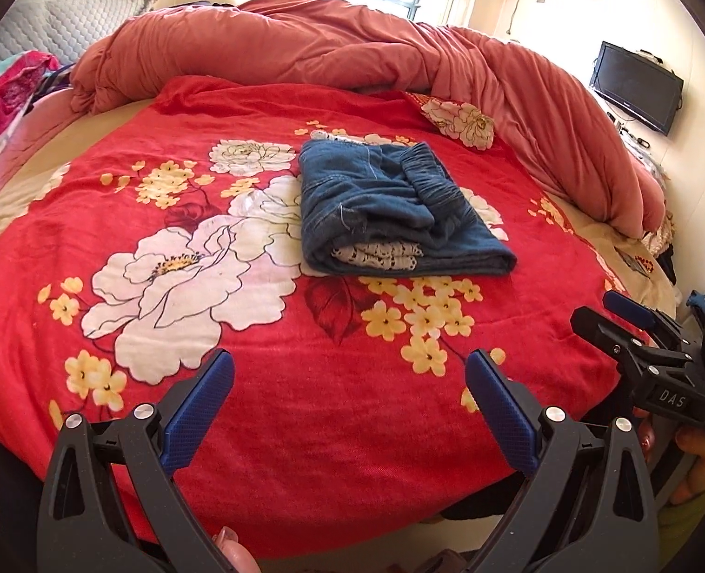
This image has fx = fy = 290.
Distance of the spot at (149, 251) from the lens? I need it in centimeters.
17.4 cm, roughly.
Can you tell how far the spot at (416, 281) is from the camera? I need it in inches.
The spot at (416, 281) sits about 8.4 in away.
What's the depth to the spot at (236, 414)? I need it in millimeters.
Around 121 mm.
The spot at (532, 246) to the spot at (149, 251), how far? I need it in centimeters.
Looks like 40.0 cm.
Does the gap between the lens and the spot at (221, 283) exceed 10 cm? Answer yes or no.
Yes
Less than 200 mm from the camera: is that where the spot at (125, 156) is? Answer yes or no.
No
